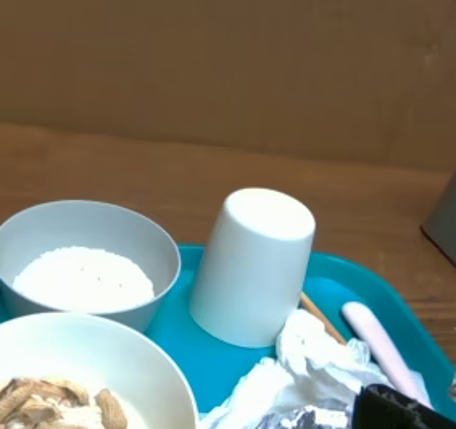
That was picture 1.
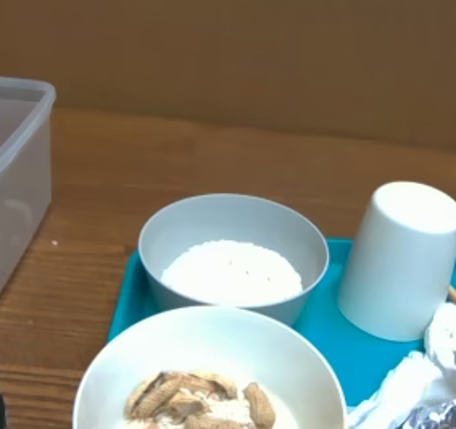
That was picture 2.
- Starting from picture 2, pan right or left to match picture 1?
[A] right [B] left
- [A] right
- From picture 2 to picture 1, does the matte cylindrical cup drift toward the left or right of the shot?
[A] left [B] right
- [A] left
